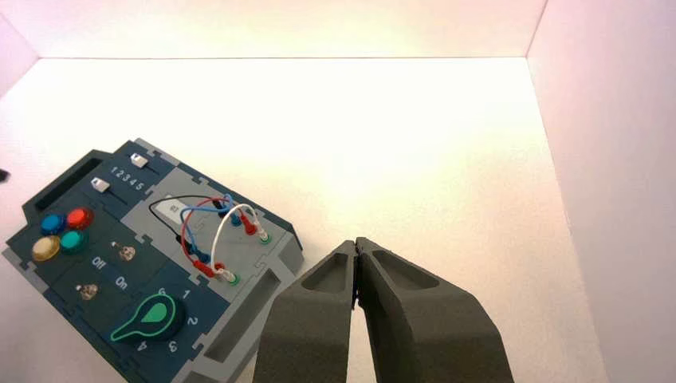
is the camera less than 30 cm away from the spot at pixel (531, 347)
(yes/no)
Answer:
no
Depth estimate for the spot at pixel (226, 34), please.
Answer:
72.0 cm
What depth would a depth sensor at the camera report for the spot at pixel (159, 207)?
Answer:
44.0 cm
Tell me the distance between the spot at pixel (533, 316) and the spot at pixel (159, 207).
Answer:
48.6 cm
Let me know whether the spot at pixel (638, 99) is farther from the camera than 20 cm. (yes/no)
Answer:
yes
Identify the one closer to the camera: the spot at pixel (533, 316) or the spot at pixel (313, 217).
Answer:
the spot at pixel (533, 316)
